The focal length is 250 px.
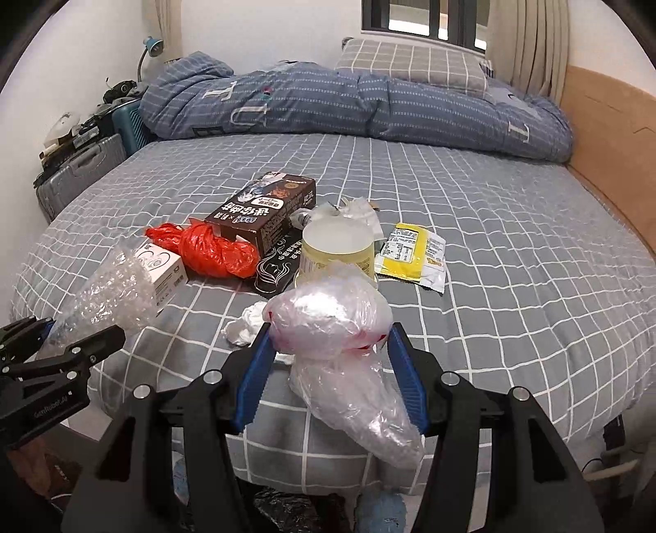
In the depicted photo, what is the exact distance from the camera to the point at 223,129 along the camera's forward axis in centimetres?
78.2

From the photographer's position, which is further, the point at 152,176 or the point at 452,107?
the point at 452,107

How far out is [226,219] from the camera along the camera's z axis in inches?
11.16

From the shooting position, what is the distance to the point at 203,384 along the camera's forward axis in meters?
0.068

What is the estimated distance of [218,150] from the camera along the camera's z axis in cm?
67.0

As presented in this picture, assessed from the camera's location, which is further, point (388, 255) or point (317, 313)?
point (388, 255)

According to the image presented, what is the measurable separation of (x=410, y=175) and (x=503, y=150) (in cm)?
56.1

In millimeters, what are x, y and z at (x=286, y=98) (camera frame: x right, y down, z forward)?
(-153, -542, 671)

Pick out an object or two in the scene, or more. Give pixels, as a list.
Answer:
- clear plastic bag [332, 316]

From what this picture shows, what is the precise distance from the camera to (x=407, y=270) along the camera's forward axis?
10.93 inches

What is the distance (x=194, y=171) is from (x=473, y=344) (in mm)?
672

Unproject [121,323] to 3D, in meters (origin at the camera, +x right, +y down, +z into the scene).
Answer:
(-0.148, 0.039, 0.126)

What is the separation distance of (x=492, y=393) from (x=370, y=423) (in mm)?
56

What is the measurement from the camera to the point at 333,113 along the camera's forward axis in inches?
26.96

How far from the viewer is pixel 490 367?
195 mm

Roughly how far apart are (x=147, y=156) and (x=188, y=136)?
0.640 feet

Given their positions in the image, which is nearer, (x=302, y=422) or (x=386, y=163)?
(x=302, y=422)

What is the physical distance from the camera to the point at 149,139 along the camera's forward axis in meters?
0.854
